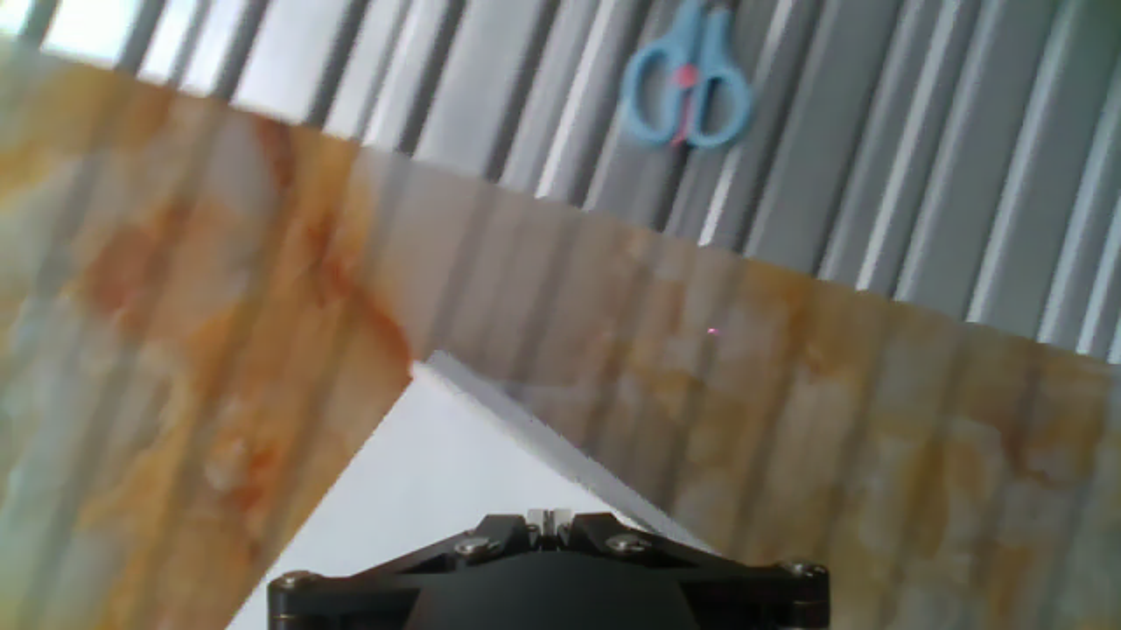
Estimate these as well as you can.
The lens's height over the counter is 354mm.
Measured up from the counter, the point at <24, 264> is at 0mm.
